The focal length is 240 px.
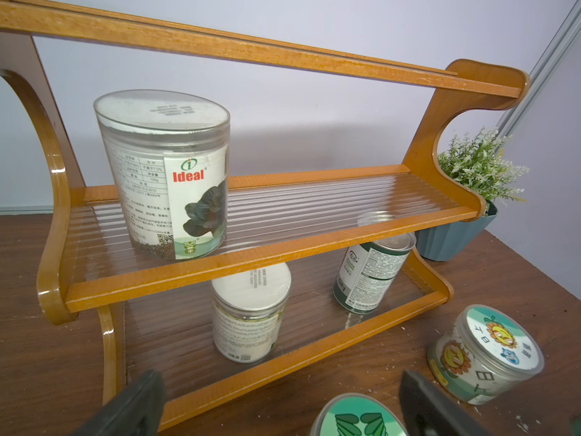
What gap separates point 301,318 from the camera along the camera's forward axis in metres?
0.344

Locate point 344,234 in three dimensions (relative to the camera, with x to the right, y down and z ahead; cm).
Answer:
(5.6, 1.8, 26.1)

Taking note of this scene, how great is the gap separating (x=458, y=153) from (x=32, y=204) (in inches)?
31.50

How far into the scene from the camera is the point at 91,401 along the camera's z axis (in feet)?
0.758

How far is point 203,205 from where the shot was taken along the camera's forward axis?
17.6 cm

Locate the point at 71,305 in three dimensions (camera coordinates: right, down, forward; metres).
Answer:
(-0.139, 0.052, 0.145)

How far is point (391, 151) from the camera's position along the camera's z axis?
2.115 ft

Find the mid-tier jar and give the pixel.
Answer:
(163, 169)

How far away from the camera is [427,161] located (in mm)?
426

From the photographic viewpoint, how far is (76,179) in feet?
0.680

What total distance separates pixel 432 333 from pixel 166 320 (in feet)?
1.292

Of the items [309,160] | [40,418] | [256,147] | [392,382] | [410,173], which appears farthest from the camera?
[309,160]

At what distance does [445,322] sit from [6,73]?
0.548 m

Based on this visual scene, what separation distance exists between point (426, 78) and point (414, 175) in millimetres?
233

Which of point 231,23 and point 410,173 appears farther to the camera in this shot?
point 410,173

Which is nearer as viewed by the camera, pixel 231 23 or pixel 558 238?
pixel 231 23

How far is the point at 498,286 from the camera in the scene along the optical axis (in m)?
0.511

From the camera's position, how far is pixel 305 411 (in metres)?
0.263
